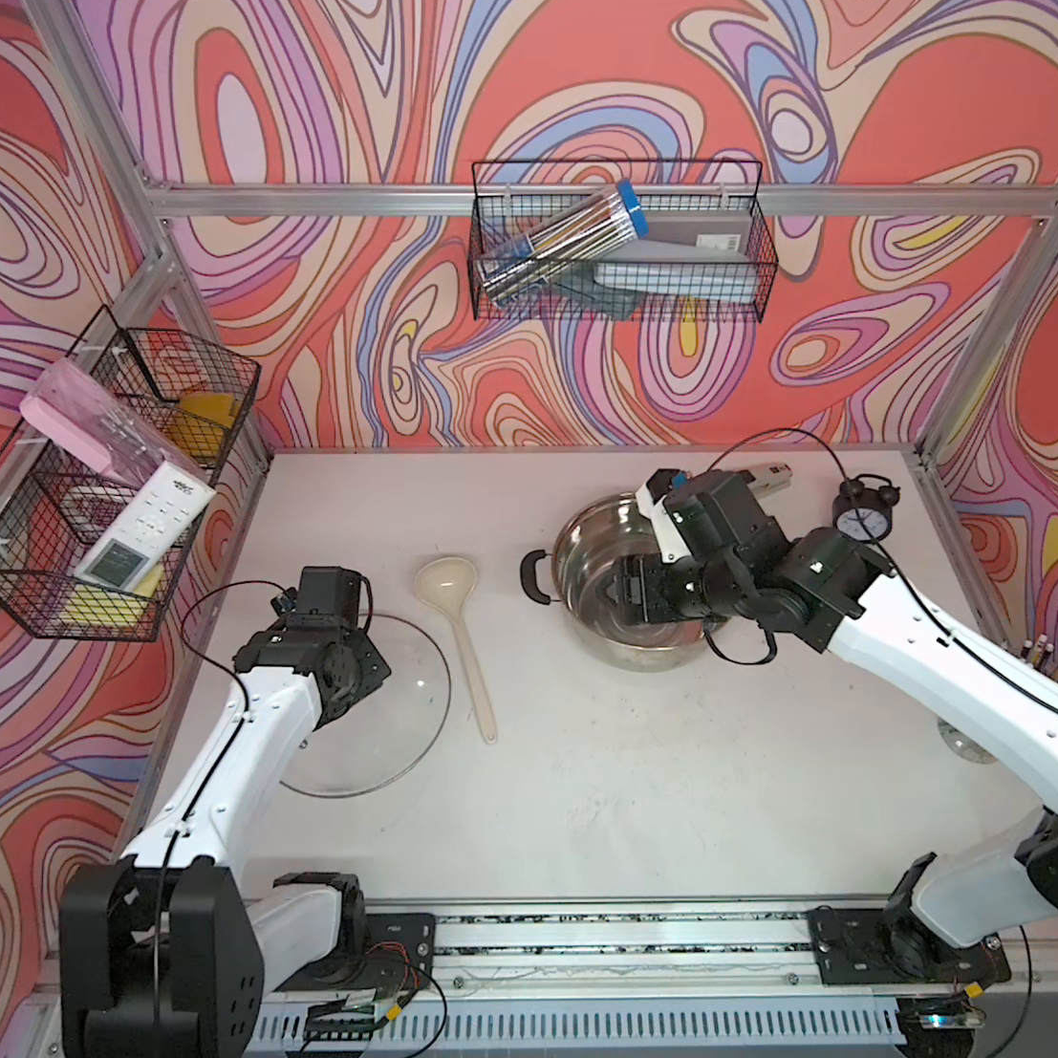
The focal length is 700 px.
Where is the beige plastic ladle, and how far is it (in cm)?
(483, 704), 92.2 cm
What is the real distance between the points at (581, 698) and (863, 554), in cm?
51.2
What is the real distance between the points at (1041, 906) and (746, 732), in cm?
41.8
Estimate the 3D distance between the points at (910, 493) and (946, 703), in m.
0.798
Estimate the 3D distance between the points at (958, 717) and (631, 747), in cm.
49.3
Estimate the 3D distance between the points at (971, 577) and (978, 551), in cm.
7.3
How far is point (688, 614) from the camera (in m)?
0.644
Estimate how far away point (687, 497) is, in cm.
56.0
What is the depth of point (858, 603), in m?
0.493
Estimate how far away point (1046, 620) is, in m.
0.977
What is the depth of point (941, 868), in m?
0.636
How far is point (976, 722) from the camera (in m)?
0.456
